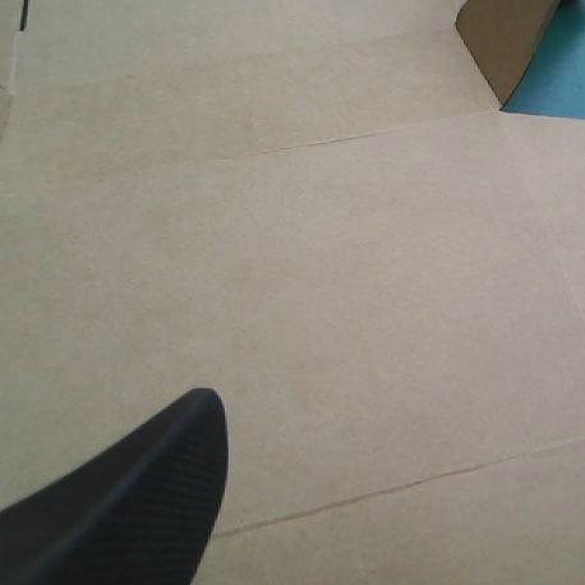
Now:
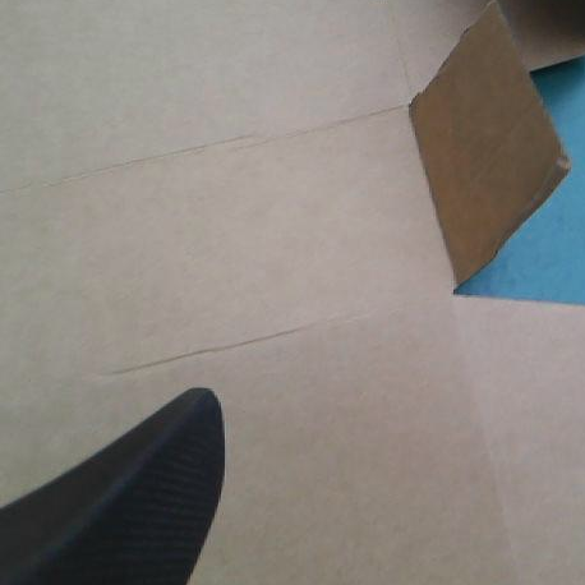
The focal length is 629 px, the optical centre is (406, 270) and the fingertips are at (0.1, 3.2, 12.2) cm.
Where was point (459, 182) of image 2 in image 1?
[499, 29]
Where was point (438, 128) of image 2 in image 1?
[481, 10]
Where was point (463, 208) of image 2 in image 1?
[503, 47]
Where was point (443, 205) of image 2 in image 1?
[487, 59]
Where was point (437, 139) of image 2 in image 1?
[480, 18]
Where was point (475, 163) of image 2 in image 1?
[512, 7]
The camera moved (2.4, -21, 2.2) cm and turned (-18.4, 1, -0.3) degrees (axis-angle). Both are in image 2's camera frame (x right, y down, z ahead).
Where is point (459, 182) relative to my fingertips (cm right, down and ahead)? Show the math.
Match in image 1: (499, 29)
Lens distortion: small
Corrected for the turn = (499, 29) rotated by (18.4, -1, 0.3) degrees = (508, -244)
Parallax in y = -244 - 182 = -426 px
Pixels from centre = -244 - 270 = -514 px
Depth = (focal length · move down - pixels from centre · move ahead) / parallax = (629 · (-21) - (-514) · 2.2) / (-426) = (-13209 - (-1130.8)) / (-426) = -12078.2 / (-426) = 28.4 cm
Right of the camera = (x - centre x) · depth / focal length = (459 - 406) · 28.4 / 629 = 2.4 cm
Down from the camera = (y - centre y) · depth / focal length = (182 - 270) · 28.4 / 629 = -4.0 cm
Offset = (right, down, depth) - fingertips = (2.4, -4.0, 28.4) - (0.1, 3.2, 12.2) = (2.3, -7.2, 16.2) cm
Would closing now pinch that exact spot? no
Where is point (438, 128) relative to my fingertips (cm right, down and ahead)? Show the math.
Match in image 1: (481, 10)
Lens distortion: small
Corrected for the turn = (481, 10) rotated by (18.4, -1, 0.3) degrees = (487, -273)
Parallax in y = -273 - 128 = -401 px
Pixels from centre = -273 - 270 = -543 px
Depth = (focal length · move down - pixels from centre · move ahead) / parallax = (629 · (-21) - (-543) · 2.2) / (-401) = (-13209 - (-1194.6)) / (-401) = -12014.4 / (-401) = 30.0 cm
Right of the camera = (x - centre x) · depth / focal length = (438 - 406) · 30.0 / 629 = 1.5 cm
Down from the camera = (y - centre y) · depth / focal length = (128 - 270) · 30.0 / 629 = -6.8 cm
Offset = (right, down, depth) - fingertips = (1.5, -6.8, 30.0) - (0.1, 3.2, 12.2) = (1.4, -10.0, 17.8) cm
Would closing now pinch that exact spot? no
